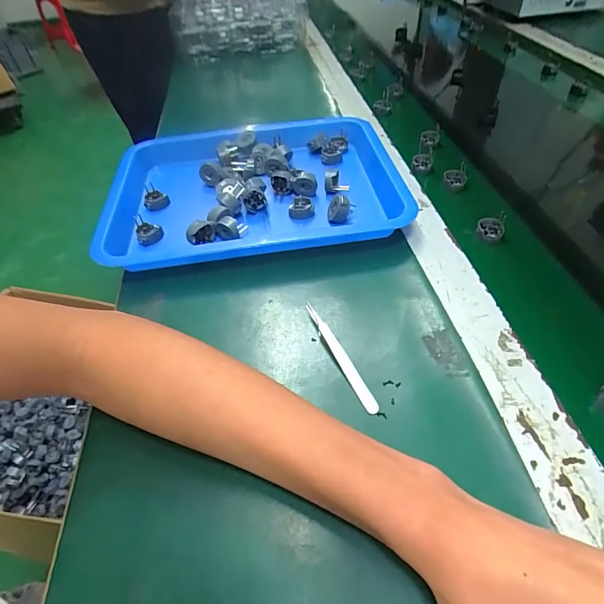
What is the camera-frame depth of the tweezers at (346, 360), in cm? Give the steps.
Edge pixels: (307, 303), (376, 414)
Actual span across the line of sight ≈ 10.5 cm
Span in the image = sqrt((376 - 307)^2 + (414 - 303)^2) = 131 px
Focal length ≈ 400 px
Distance from the camera = focal length * actual span / span in the image = 400 * 10.5 / 131 = 32.1 cm
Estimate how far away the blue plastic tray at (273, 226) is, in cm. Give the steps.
Edge pixels: (91, 243), (415, 198)
Actual span across the line of sight ≈ 39.1 cm
Span in the image = sqrt((415 - 91)^2 + (243 - 198)^2) = 327 px
Distance from the camera = focal length * actual span / span in the image = 400 * 39.1 / 327 = 47.8 cm
